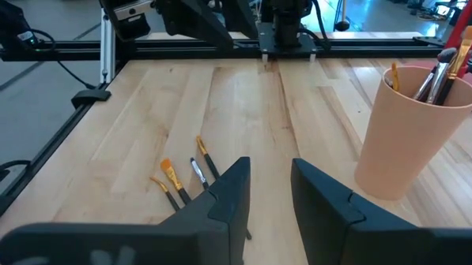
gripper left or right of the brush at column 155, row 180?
right

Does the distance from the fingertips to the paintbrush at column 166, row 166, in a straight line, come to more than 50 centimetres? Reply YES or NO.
NO

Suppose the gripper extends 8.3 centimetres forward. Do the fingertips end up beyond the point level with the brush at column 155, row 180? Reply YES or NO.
NO

